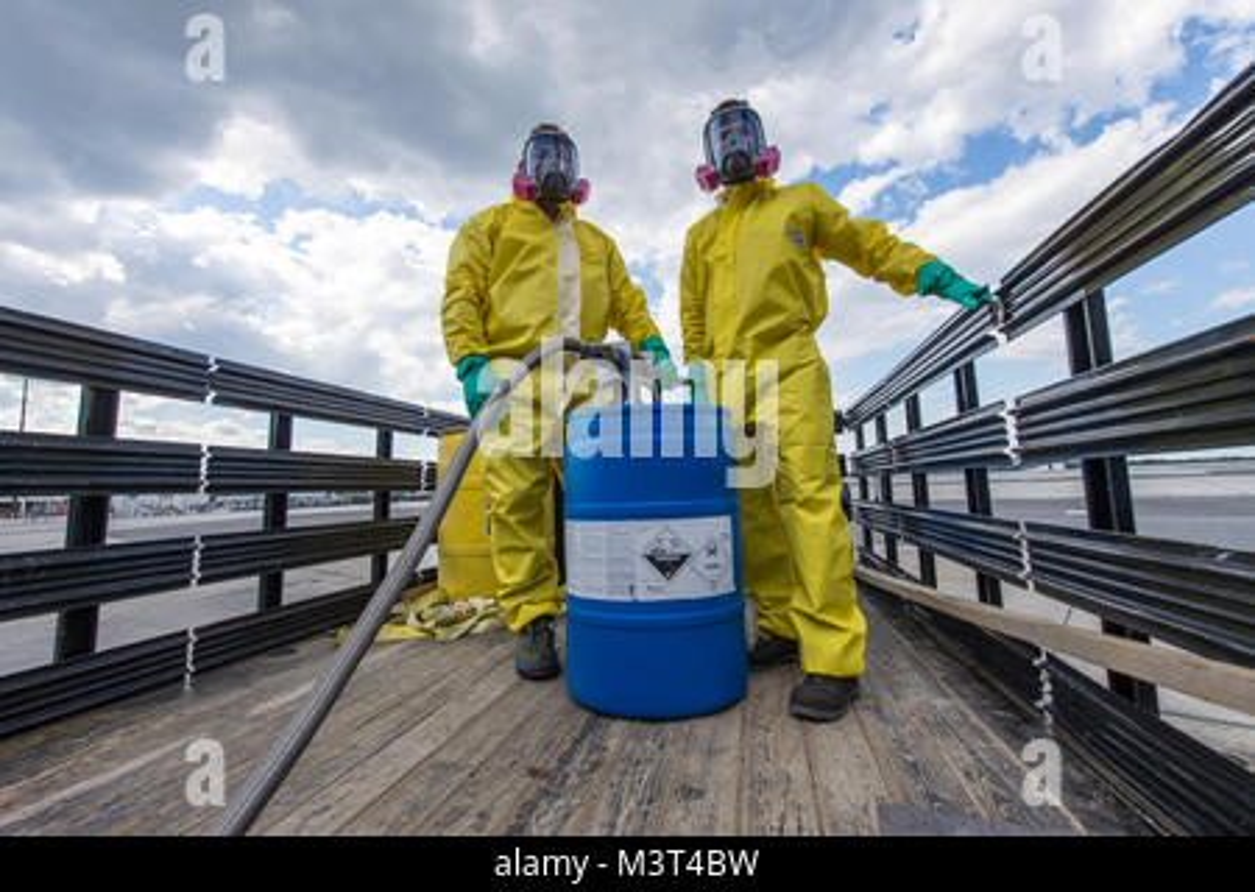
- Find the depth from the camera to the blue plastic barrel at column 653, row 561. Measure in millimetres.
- 1801mm.
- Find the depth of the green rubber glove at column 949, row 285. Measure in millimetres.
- 1911mm.
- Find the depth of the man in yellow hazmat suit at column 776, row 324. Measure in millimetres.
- 2053mm.
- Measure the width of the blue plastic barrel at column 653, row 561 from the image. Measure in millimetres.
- That'd be about 480mm.
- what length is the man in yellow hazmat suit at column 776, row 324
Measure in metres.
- My estimate is 1.954m.
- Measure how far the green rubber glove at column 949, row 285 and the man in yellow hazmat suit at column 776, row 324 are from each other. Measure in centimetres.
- I'd say 49.9cm.
